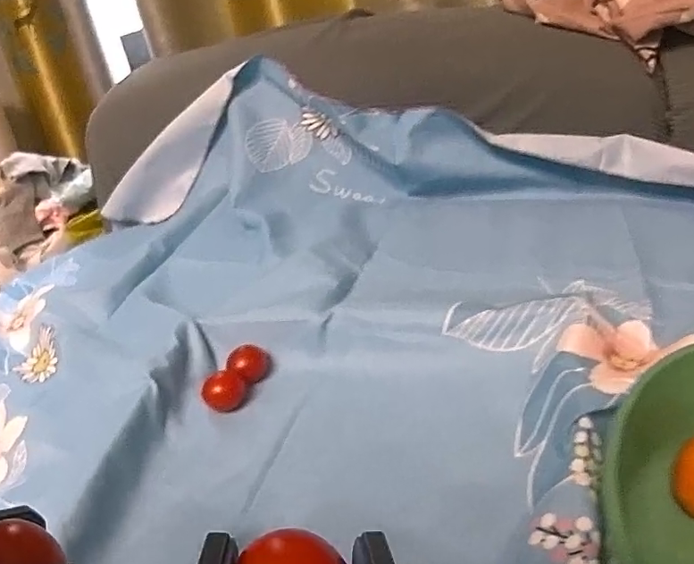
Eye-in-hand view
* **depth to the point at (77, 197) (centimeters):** 78
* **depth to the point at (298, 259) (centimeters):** 46
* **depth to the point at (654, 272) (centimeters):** 41
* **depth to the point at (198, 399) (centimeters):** 37
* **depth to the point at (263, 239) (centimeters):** 54
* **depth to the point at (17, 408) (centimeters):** 39
